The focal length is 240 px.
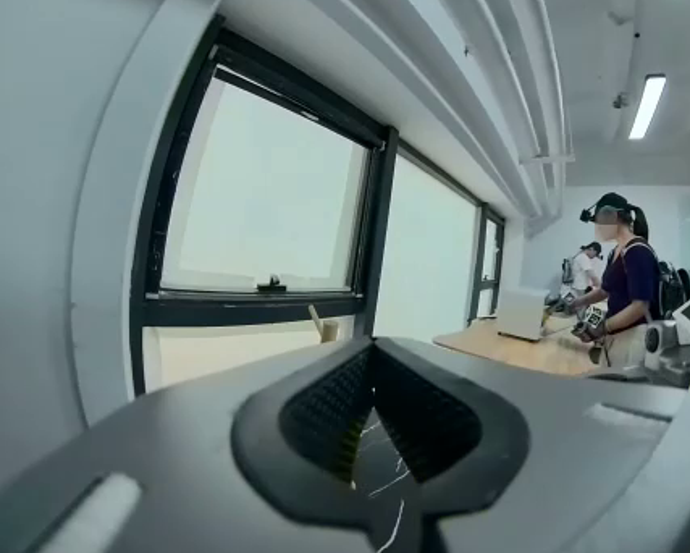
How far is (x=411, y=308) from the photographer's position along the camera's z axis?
5.294 ft

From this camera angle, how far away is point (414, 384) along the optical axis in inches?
3.39

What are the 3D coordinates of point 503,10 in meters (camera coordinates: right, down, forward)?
(0.567, -0.940, 0.432)

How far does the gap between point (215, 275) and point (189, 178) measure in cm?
33.1

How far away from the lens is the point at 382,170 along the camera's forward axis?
110.0 cm

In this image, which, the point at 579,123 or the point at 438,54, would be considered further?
the point at 579,123

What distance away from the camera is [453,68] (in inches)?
30.85

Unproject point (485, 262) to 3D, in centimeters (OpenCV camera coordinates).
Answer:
(165.9, -10.8, 262.4)

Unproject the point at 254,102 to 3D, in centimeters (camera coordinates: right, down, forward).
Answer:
(-35.1, -61.0, 72.3)

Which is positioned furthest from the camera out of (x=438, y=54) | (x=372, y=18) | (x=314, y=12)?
(x=438, y=54)

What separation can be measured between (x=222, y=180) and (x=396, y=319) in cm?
121.0

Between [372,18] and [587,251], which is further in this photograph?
[587,251]

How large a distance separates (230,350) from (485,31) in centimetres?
151.2

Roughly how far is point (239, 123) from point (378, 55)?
1.791 ft

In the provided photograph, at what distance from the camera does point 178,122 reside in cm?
52.5

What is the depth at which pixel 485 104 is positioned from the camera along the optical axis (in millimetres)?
975

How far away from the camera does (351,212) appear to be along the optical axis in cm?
115.0

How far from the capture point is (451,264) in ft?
6.468

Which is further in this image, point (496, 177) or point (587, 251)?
point (587, 251)

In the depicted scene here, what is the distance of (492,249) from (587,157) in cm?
251.3

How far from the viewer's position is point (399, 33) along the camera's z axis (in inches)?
25.56

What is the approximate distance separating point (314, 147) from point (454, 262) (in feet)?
5.252

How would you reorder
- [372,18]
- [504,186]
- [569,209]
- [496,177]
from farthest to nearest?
[569,209], [504,186], [496,177], [372,18]
